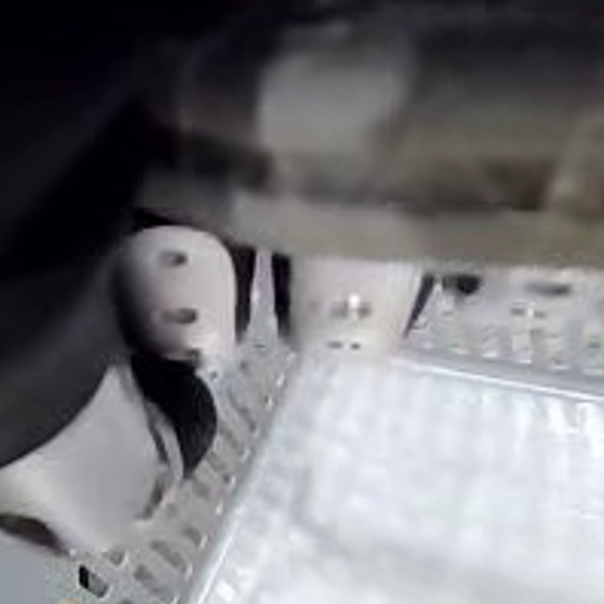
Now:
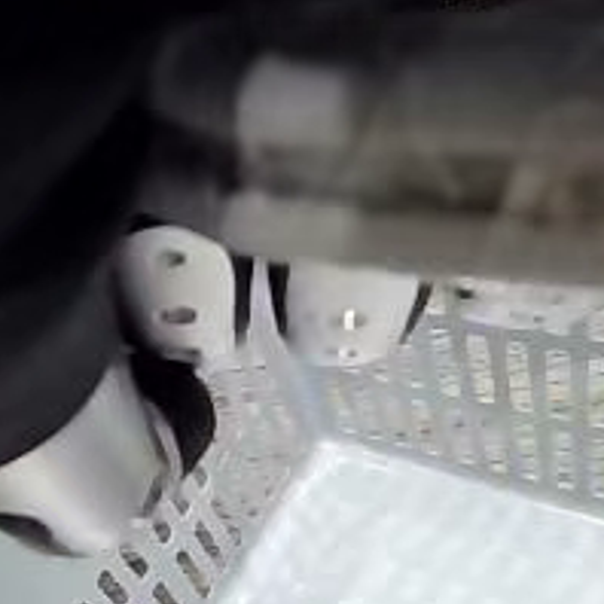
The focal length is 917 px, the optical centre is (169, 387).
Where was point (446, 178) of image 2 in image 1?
on the gripper
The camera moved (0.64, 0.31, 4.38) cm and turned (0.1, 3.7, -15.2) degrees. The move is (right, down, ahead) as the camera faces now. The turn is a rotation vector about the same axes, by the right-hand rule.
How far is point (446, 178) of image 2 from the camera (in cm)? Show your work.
Same point in image 1: it moves with the camera, so can't triangulate
Depth by eye: about 6.1 cm
